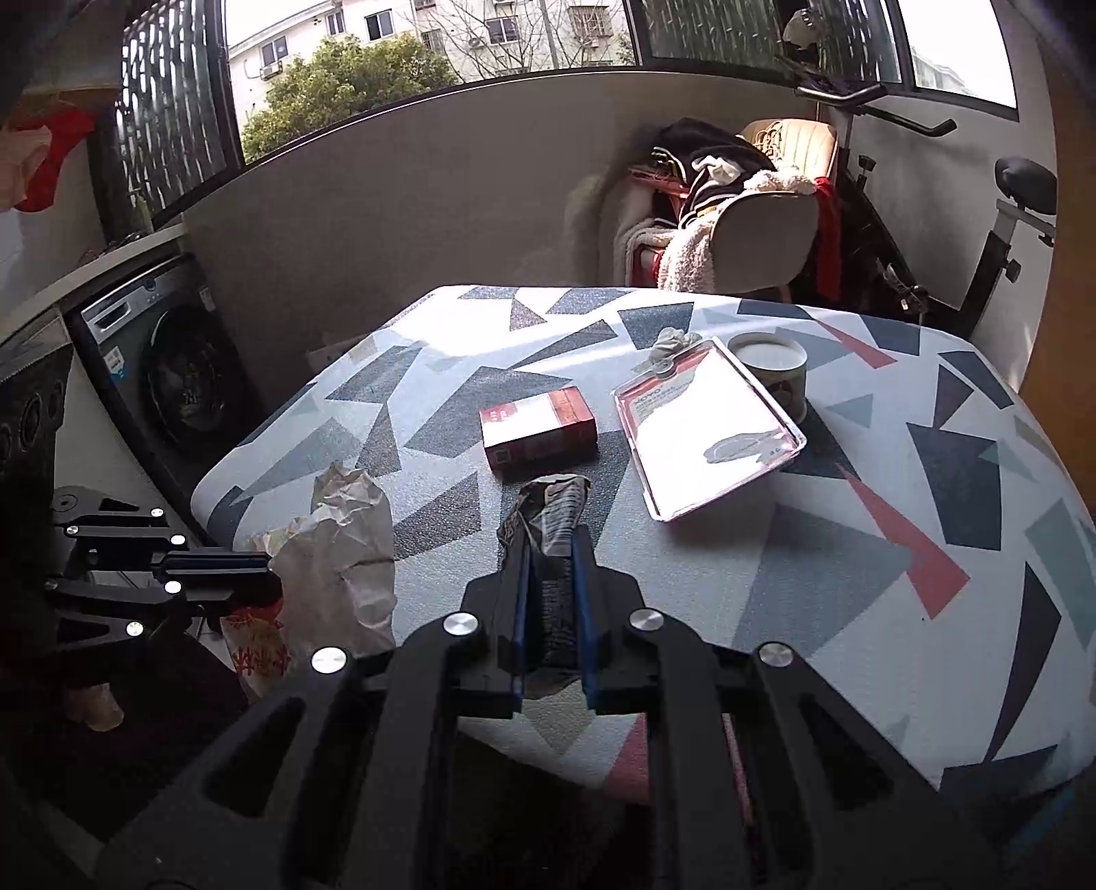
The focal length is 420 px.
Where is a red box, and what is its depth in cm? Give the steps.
Pixel: (538, 425)
Edge pixels: (484, 442), (591, 413)
Size in the image = sqrt((591 - 484)^2 + (442 - 413)^2) = 111 px
True size ≈ 8.6 cm
Depth = focal length * true size / size in the image = 420 * 8.6 / 111 = 32.5 cm
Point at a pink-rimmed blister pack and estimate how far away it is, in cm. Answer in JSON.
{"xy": [705, 427], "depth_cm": 28.3}
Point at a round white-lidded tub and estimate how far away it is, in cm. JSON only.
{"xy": [770, 360], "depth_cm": 30.0}
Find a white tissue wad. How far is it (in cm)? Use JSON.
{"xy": [672, 338], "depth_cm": 36.2}
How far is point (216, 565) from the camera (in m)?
0.131
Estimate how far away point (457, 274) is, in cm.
124.8
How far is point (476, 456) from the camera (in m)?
0.351
